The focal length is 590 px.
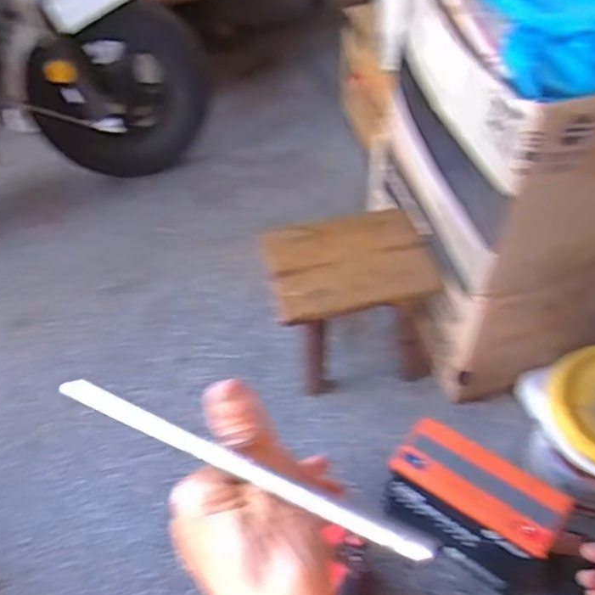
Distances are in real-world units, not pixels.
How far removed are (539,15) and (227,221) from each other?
0.731m

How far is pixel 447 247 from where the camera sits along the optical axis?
0.833 meters

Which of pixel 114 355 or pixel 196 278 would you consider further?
pixel 196 278

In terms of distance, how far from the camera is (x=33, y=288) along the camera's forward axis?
114.5cm

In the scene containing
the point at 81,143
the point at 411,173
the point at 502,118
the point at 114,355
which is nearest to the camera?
the point at 502,118

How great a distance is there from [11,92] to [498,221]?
0.971m

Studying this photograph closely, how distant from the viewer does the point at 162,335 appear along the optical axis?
1067 mm

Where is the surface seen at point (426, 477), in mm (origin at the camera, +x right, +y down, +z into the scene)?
(149, 214, 688)

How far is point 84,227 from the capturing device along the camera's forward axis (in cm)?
126.2

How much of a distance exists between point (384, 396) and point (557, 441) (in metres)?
0.283

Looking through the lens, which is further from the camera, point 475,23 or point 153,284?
point 153,284

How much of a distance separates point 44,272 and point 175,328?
32.4 cm

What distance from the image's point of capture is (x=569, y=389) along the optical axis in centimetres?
76.8

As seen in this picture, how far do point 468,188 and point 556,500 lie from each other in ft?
1.224

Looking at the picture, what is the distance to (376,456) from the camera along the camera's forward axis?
2.936 ft

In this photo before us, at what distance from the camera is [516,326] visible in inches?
33.05

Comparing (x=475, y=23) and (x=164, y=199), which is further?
(x=164, y=199)

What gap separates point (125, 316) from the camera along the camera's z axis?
3.636 ft

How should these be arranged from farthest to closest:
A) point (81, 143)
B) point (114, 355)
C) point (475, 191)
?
point (81, 143), point (114, 355), point (475, 191)

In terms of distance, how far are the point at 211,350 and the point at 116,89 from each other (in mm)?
625

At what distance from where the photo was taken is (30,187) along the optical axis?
1.262m

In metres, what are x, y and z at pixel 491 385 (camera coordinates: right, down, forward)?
(0.292, 0.140, 0.919)

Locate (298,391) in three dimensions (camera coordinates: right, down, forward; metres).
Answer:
(-0.001, 0.159, 0.964)
